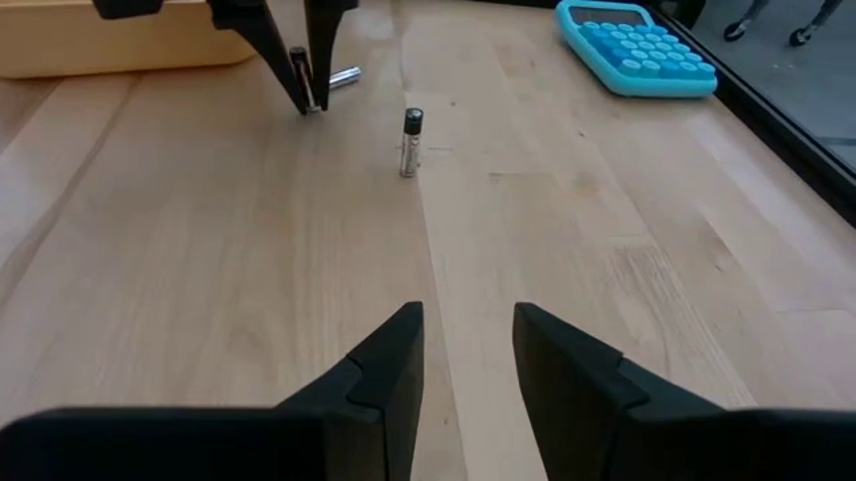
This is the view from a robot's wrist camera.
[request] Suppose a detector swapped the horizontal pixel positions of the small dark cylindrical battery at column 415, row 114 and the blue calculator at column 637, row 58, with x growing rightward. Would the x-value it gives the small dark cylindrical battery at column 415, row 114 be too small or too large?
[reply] Too large.
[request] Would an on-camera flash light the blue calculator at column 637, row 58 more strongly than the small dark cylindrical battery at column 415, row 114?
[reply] No.
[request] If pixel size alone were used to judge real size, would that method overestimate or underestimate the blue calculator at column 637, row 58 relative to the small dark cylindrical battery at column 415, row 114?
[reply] Underestimate.
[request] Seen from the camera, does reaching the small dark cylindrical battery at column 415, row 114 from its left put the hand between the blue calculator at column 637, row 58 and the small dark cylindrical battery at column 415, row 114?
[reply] No.
